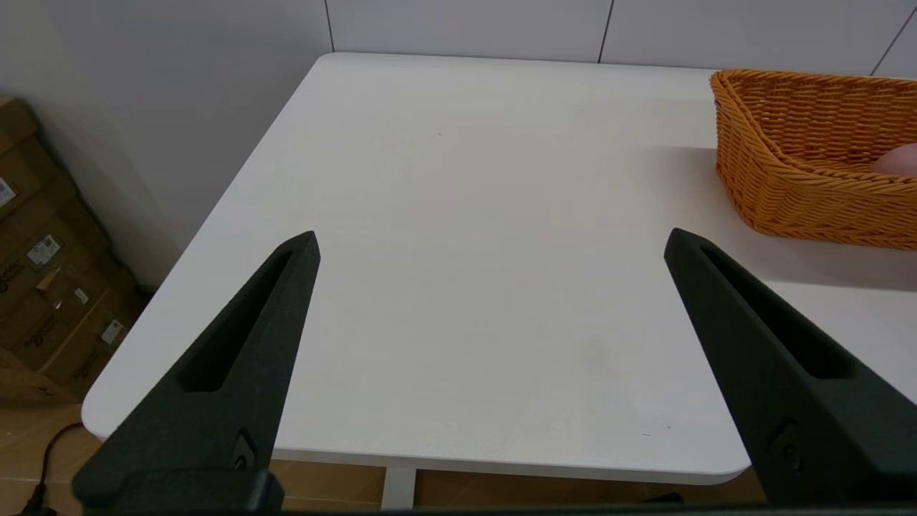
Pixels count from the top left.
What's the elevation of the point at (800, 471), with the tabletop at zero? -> 7.7in
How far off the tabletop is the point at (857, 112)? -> 2.4in
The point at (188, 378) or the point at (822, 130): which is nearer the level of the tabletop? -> the point at (822, 130)
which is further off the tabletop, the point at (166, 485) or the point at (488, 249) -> the point at (166, 485)
